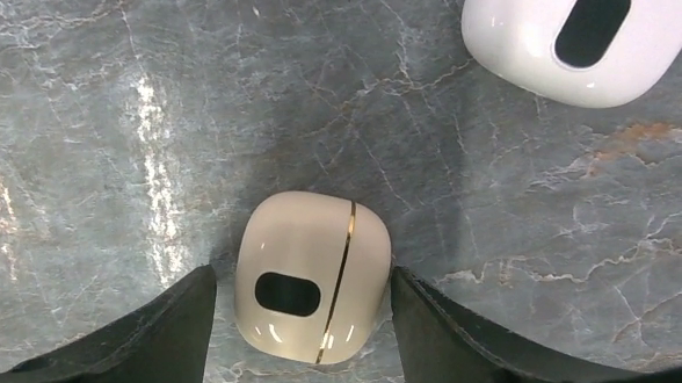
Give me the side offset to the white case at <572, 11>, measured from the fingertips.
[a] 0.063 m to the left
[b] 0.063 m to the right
b
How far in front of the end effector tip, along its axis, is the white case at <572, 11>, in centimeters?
2.1 cm
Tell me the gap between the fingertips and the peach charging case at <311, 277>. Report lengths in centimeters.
1.6 cm
